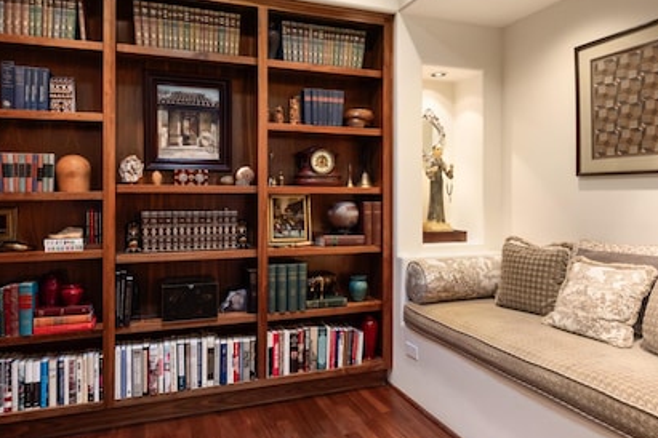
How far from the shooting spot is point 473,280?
2.79 m

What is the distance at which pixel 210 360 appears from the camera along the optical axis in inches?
103

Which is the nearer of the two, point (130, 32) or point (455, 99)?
point (130, 32)

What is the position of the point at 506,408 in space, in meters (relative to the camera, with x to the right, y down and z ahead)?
(0.77, 0.81, 2.06)

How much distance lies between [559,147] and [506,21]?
3.10 feet

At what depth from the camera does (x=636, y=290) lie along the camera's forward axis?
2049 mm

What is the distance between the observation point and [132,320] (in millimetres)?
2537

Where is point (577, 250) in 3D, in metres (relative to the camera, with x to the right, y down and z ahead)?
(1.32, 0.16, 2.48)

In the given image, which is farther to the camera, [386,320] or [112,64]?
[386,320]

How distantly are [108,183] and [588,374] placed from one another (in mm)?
2295

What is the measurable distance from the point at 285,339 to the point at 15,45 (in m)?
2.15

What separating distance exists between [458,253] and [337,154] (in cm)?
104

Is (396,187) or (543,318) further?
(396,187)

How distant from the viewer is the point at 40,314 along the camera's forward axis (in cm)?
233

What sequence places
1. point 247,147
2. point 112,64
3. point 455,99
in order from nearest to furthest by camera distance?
point 112,64, point 247,147, point 455,99

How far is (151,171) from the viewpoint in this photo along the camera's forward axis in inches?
103

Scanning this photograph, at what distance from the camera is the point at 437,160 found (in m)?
3.34

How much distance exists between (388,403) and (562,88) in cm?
214

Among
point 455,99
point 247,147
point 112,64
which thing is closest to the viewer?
point 112,64

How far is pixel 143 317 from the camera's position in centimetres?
261

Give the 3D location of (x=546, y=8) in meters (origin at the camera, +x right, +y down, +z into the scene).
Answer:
(1.35, -1.30, 2.78)

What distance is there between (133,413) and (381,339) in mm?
1501

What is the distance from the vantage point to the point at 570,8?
8.63 ft
